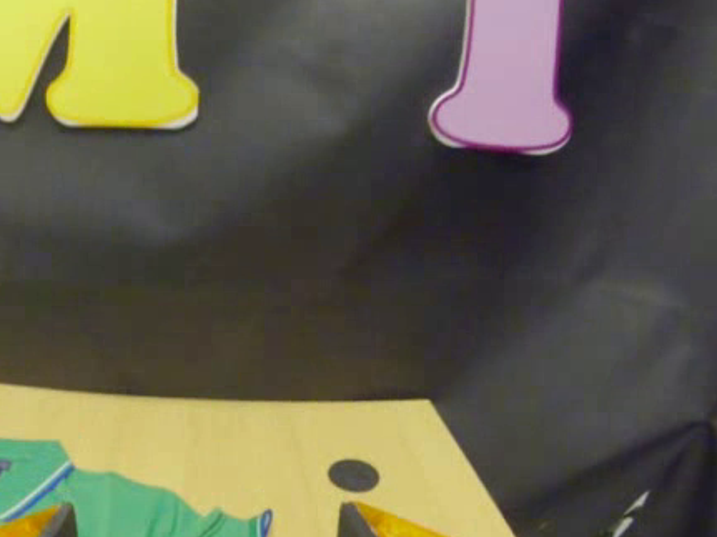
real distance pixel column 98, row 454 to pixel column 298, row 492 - 20.8 cm
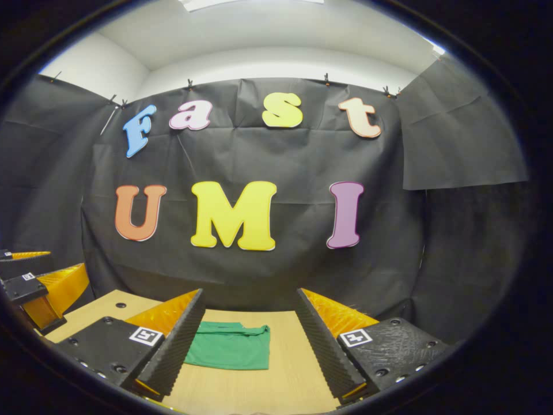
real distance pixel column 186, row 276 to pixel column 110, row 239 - 48.5 cm
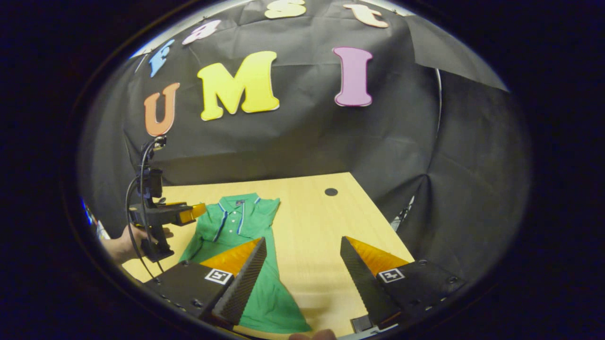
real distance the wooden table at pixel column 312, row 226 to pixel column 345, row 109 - 51.2 cm
